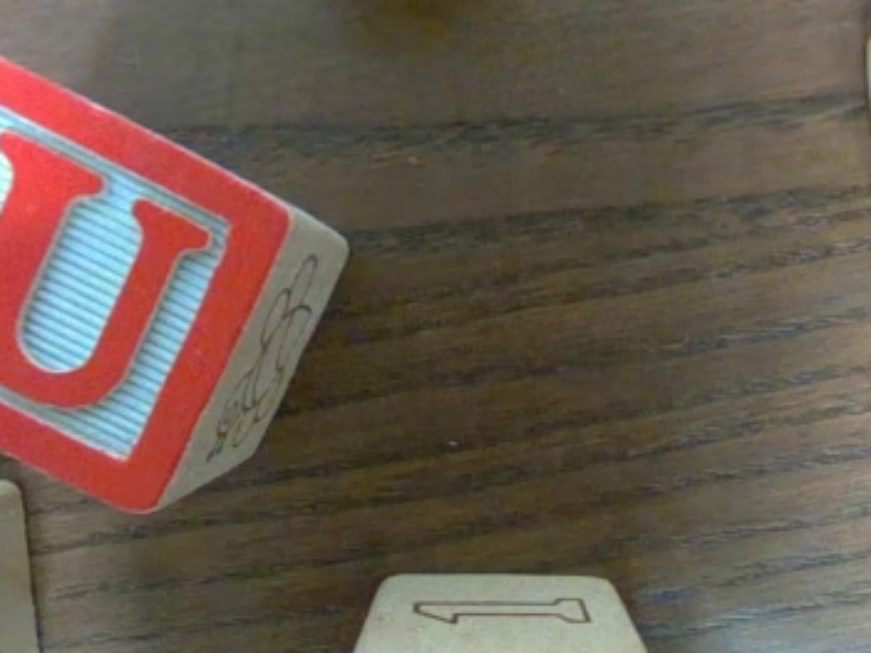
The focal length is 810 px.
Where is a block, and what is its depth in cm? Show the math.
Position in the image: (100, 284)
Endpoints: (11, 456), (166, 139)
Size in the image = √((166 - 11)² + (456 - 139)²) = 353 px
Physical size ≈ 3.0 cm
Depth = focal length · physical size / size in the image = 810 · 3.0 / 353 = 6.9 cm
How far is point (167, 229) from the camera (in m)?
0.07
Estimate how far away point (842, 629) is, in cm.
10.4
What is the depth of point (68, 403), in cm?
6.9
